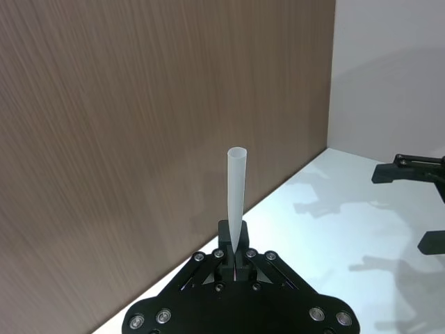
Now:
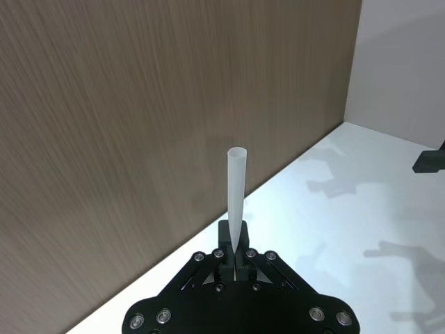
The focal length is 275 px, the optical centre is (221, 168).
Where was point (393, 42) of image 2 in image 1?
[363, 76]
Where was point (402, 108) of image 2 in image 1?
[378, 133]
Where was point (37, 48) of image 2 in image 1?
[51, 88]
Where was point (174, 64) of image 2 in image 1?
[167, 99]
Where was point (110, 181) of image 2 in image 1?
[109, 203]
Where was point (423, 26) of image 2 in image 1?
[386, 62]
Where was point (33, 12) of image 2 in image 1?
[50, 60]
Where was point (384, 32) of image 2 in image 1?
[354, 67]
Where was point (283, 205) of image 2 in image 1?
[272, 226]
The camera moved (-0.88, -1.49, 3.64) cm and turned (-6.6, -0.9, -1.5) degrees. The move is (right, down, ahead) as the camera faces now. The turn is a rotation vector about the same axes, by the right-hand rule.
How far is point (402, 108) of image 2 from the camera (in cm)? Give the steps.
Match in image 1: (378, 133)
Lens distortion: small
Corrected for the turn = (378, 133) rotated by (6.6, 0.9, 1.5) degrees = (388, 104)
Shift in x = 388 - 402 = -14 px
Pixels from centre = 388 - 221 = 167 px
Depth = (focal length * move right - pixels from centre * move ahead) / shift = (275 * (-0.88) - 167 * 3.64) / (-14) = (-242 - 607.88) / (-14) = -849.88 / (-14) = 60.7 cm
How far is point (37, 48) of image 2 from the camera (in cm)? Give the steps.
Match in image 1: (51, 88)
Lens distortion: small
Corrected for the turn = (51, 88) rotated by (6.6, 0.9, 1.5) degrees = (53, 49)
Shift in x = 53 - 37 = 16 px
Pixels from centre = 53 - 221 = -168 px
Depth = (focal length * move right - pixels from centre * move ahead) / shift = (275 * (-0.88) - (-168) * 3.64) / 16 = (-242 - (-611.52)) / 16 = 369.52 / 16 = 23.1 cm
